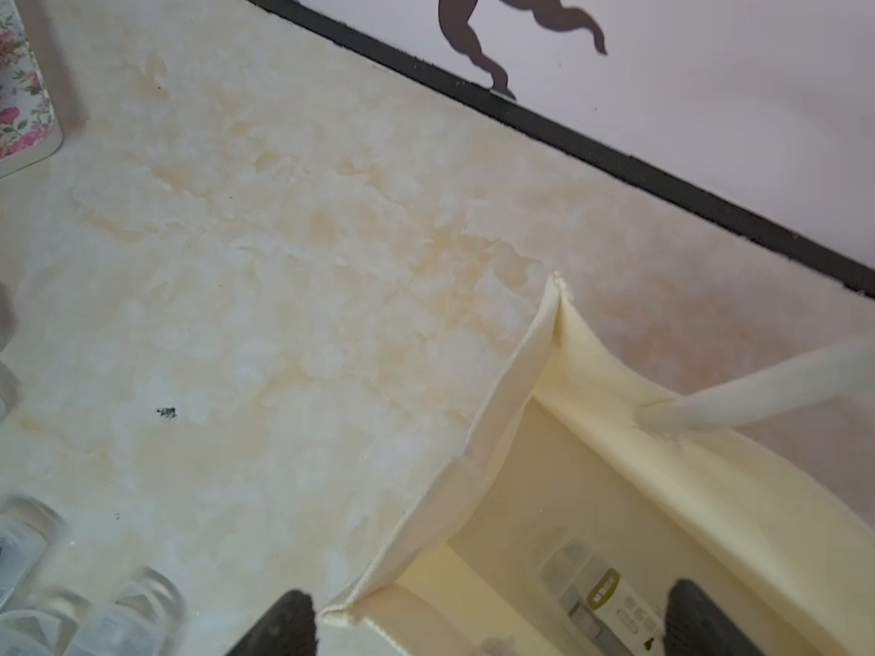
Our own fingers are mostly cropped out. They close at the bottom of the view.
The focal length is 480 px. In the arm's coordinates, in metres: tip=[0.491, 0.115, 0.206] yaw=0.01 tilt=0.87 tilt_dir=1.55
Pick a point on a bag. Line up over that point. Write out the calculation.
Bag: at (599, 494)
Going straight down, the gripper lands at: (480, 582)
Offset right in the picture ≈ 0.071 m
Offset up in the picture ≈ 0.045 m
Picture right, in the arm's axes = (cos(yaw), sin(yaw)) = (cos(0.01), sin(0.01)) = (1.000, 0.010)
Picture up, in the arm's axes = (-sin(yaw), cos(yaw)) = (-0.010, 1.000)
Move = offset right × picture right + offset up × picture up = 0.071 × (1.000, 0.010) + 0.045 × (-0.010, 1.000) = (0.071, 0.046) m
Goal = tip + move = (0.491, 0.115) + (0.071, 0.046) = (0.562, 0.161) m
Distance to move = √(0.071² + 0.046²) = 0.085 m
Lined up before the move (within 0.02 m)? 0.085 ≥ 0.02, so no
